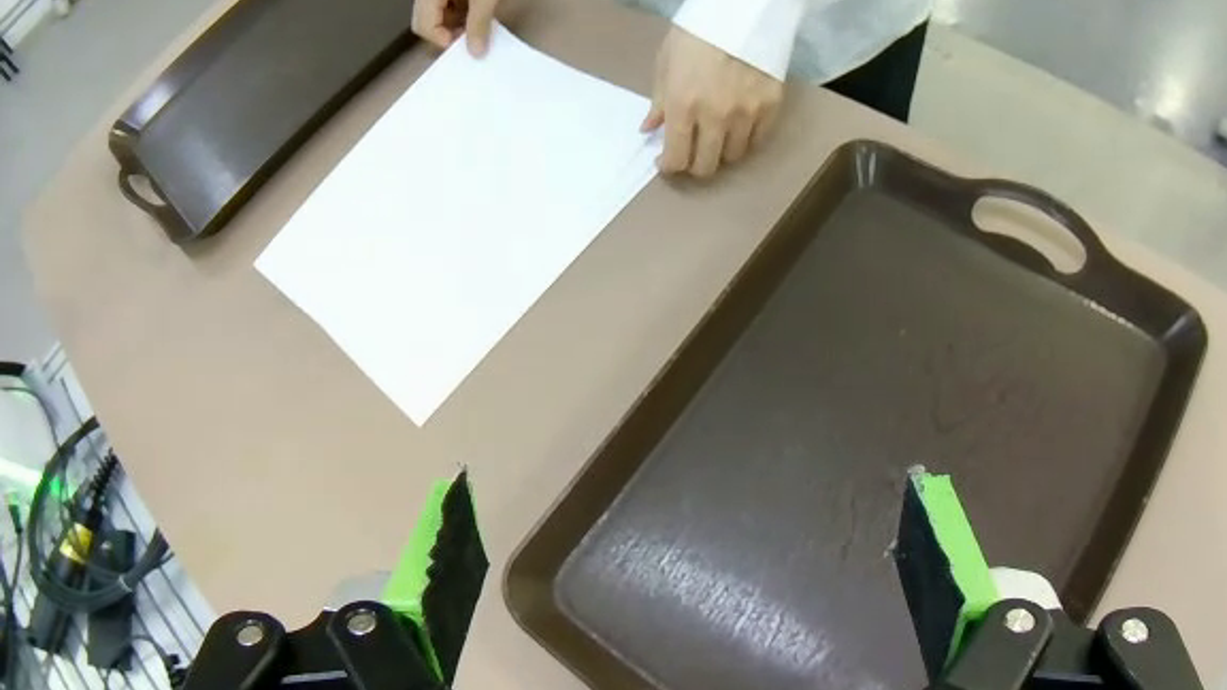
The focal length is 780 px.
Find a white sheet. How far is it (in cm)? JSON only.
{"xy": [508, 154], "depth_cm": 63.6}
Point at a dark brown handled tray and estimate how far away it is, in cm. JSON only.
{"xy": [708, 573], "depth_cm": 42.5}
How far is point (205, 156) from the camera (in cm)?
67.3
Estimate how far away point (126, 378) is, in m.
0.596
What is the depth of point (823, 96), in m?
0.578
